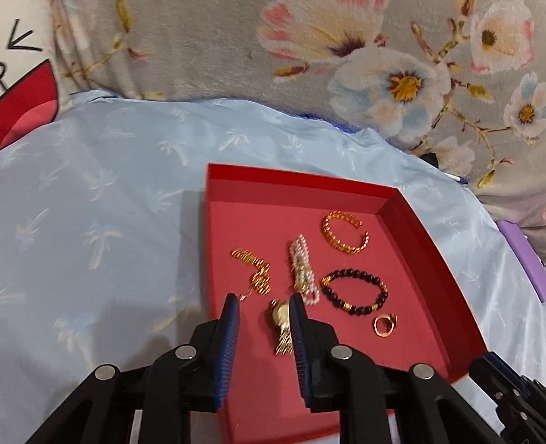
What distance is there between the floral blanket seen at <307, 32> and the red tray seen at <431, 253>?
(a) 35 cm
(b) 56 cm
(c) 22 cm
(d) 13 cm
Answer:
a
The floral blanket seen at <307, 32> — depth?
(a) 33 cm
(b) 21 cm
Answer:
a
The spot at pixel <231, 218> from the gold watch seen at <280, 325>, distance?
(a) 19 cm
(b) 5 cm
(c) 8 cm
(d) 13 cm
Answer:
d
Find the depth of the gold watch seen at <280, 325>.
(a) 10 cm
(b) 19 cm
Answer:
b
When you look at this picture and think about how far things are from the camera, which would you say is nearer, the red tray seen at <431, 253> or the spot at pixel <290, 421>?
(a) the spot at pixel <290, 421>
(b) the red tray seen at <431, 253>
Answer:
a
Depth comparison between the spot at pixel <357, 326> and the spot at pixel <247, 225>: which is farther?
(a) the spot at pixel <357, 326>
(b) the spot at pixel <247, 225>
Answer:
b
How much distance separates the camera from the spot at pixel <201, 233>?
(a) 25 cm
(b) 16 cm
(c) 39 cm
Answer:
a
